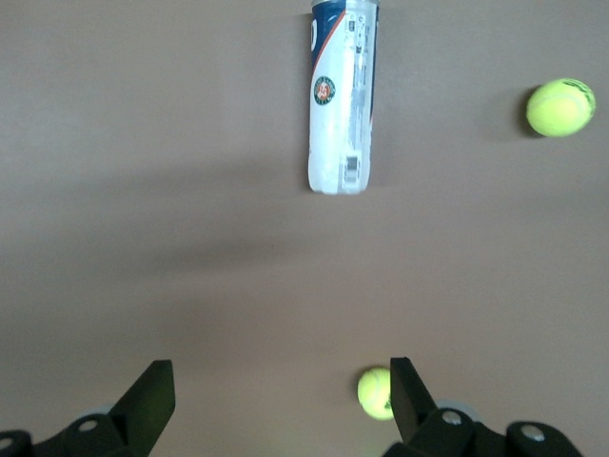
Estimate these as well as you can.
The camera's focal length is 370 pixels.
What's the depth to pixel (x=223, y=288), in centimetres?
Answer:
about 53.6 cm
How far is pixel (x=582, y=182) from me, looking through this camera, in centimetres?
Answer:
about 50.3 cm
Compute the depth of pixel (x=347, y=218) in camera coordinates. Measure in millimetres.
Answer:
about 511 mm
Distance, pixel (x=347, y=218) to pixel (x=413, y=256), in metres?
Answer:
about 0.112 m
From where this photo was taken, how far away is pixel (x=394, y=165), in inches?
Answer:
about 19.4 in
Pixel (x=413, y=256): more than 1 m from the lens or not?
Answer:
no
